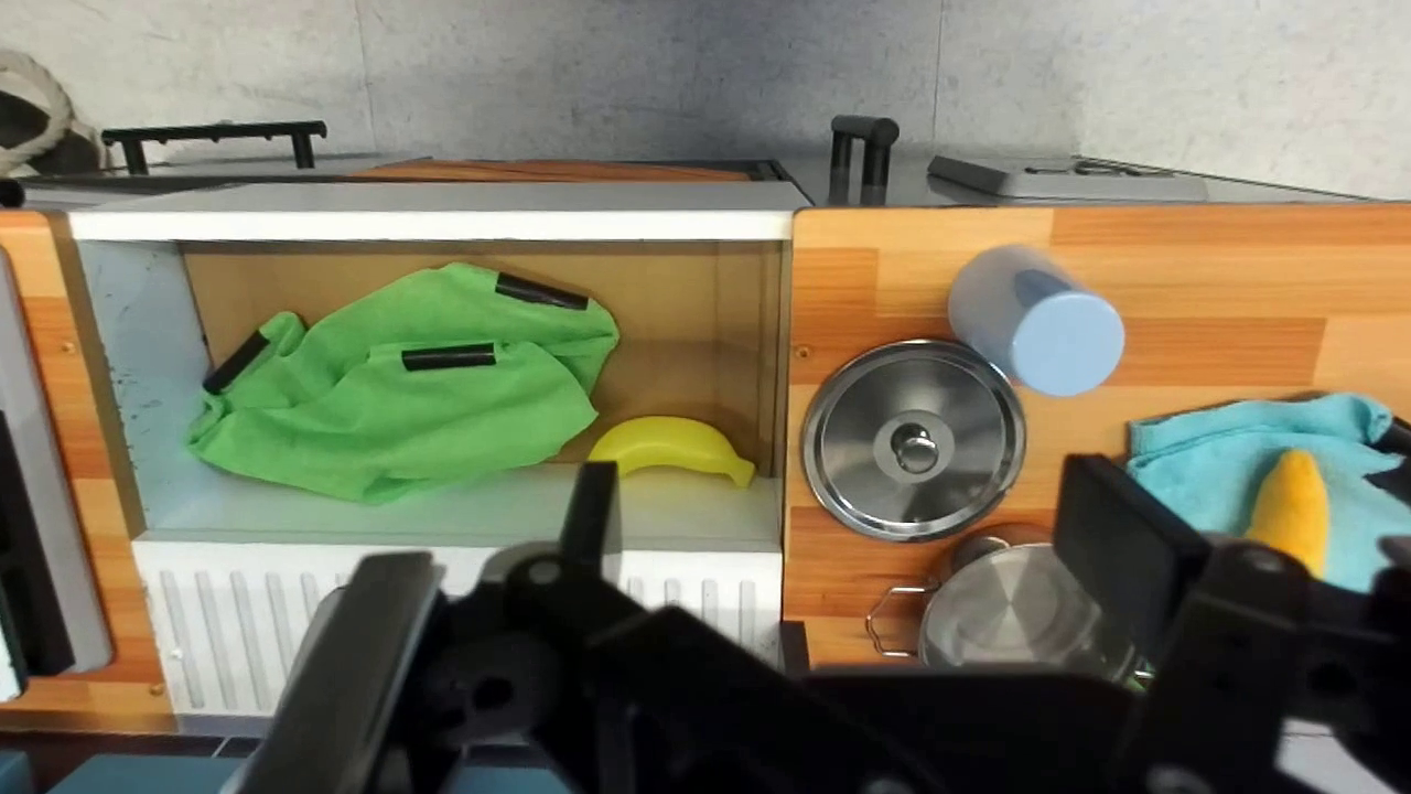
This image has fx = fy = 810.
<question>Please compare the pot and the green cloth and say which is nearer to the camera.</question>
<answer>The pot.</answer>
<question>Can you estimate how wide the green cloth actually is?</question>
<answer>Approx. 0.113 m.</answer>
<question>How much does the green cloth measure along its longest side?</question>
<answer>Approx. 0.254 m.</answer>
